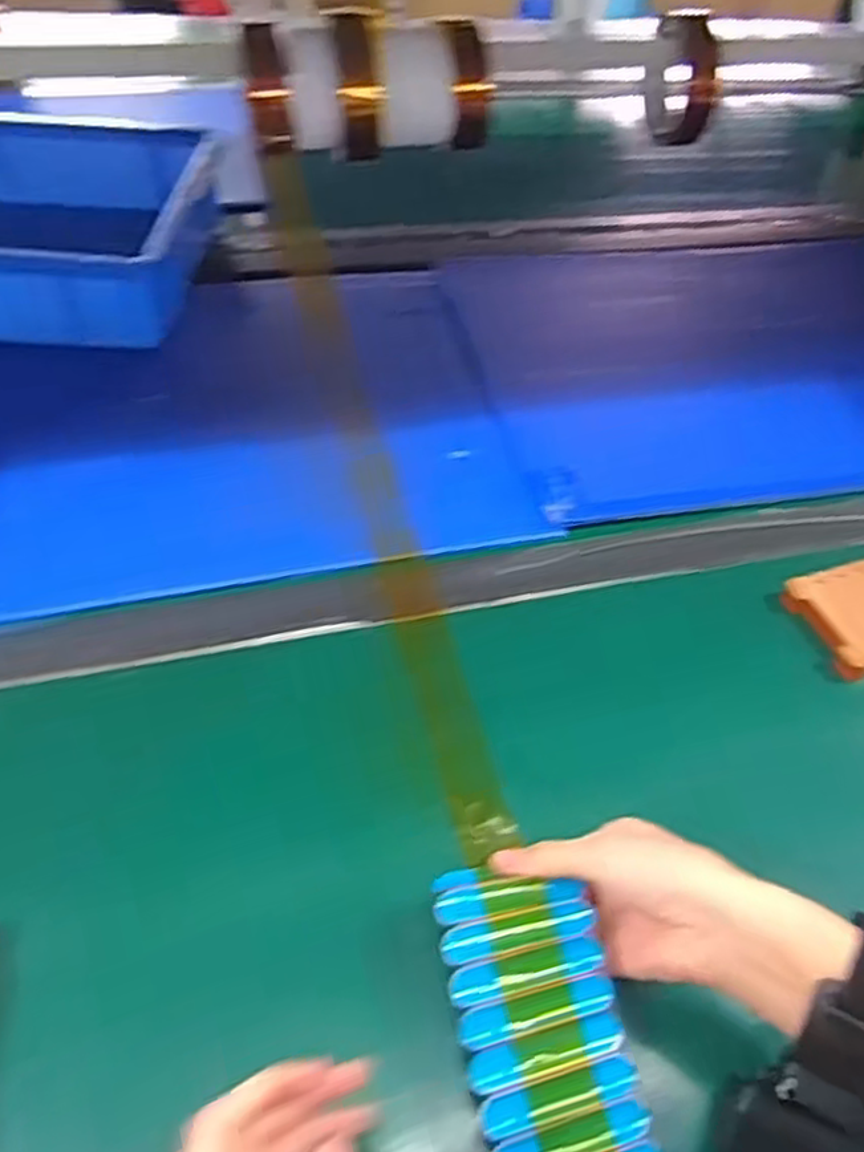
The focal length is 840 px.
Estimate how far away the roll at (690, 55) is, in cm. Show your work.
Edges: (682, 11), (681, 147)
Physical span: about 11.9 cm
Apparent span = sqrt((682 - 681)^2 + (147 - 11)^2) = 136 px
Distance = focal length * physical span / apparent span = 840 * 11.9 / 136 = 73.5 cm
